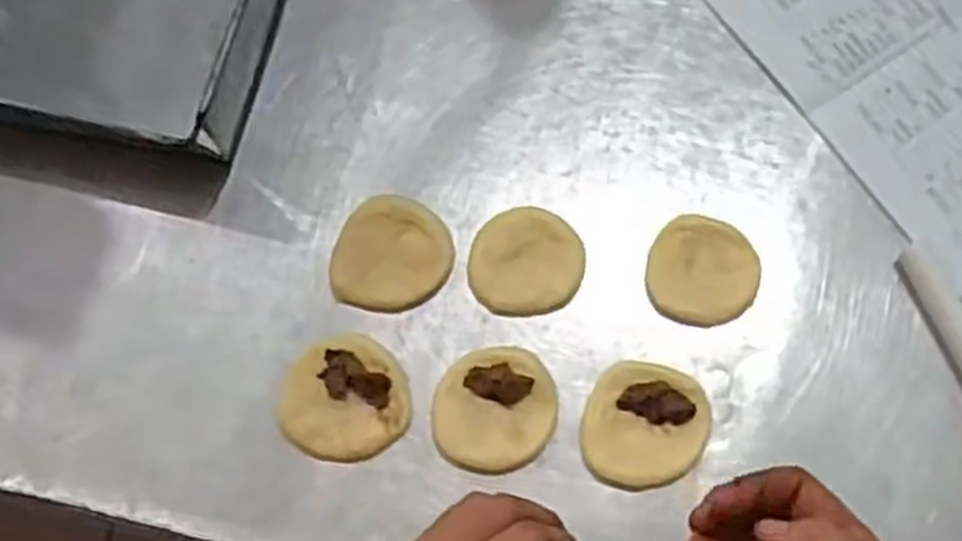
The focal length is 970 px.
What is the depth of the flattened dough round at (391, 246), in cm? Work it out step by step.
Opposite edges: (330, 253), (455, 253)
True span ≈ 7.5 cm
Apparent span = 455 - 330 = 125 px
Depth = focal length · true span / apparent span = 970 · 7.5 / 125 = 58.2 cm
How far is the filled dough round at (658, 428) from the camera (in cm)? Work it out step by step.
Opposite edges: (580, 423), (712, 423)
True span ≈ 7.6 cm
Apparent span = 712 - 580 = 132 px
Depth = focal length · true span / apparent span = 970 · 7.6 / 132 = 55.8 cm
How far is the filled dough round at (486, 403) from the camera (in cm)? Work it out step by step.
Opposite edges: (431, 410), (558, 410)
True span ≈ 7.4 cm
Apparent span = 558 - 431 = 127 px
Depth = focal length · true span / apparent span = 970 · 7.4 / 127 = 56.5 cm
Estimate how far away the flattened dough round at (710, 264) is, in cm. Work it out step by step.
Opposite edges: (644, 272), (761, 272)
True span ≈ 7.1 cm
Apparent span = 761 - 644 = 117 px
Depth = focal length · true span / apparent span = 970 · 7.1 / 117 = 58.9 cm
